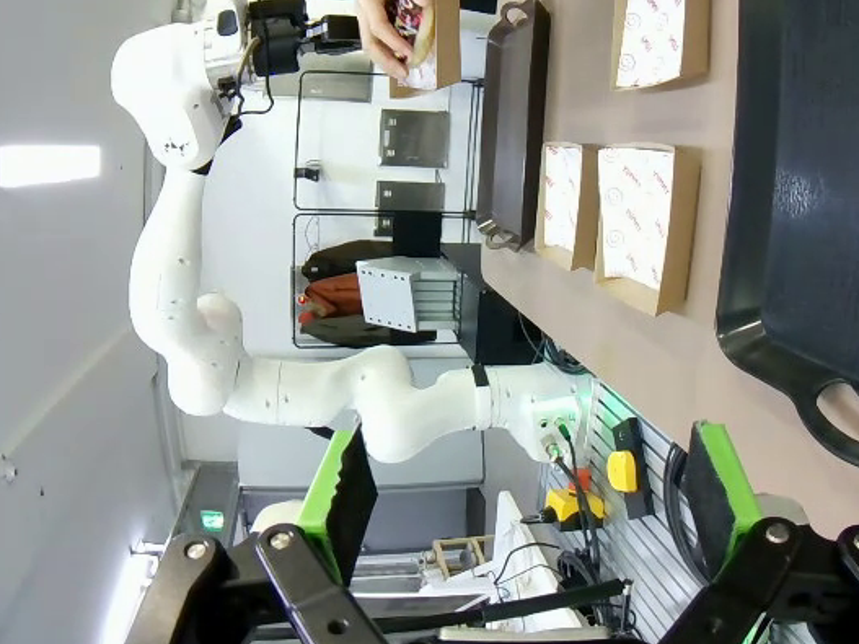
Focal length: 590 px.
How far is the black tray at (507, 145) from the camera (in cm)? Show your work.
Actual size ≈ 40.7 cm
Opposite edges: (504, 244), (520, 2)
Size in pixels = √((520 − 504)² + (244 − 2)²) = 243 px
Depth = focal length × actual size / size in pixels = 590 × 40.7 / 243 = 98.8 cm
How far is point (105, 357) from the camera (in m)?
2.917
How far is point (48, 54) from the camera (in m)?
1.995
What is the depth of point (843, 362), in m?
0.317
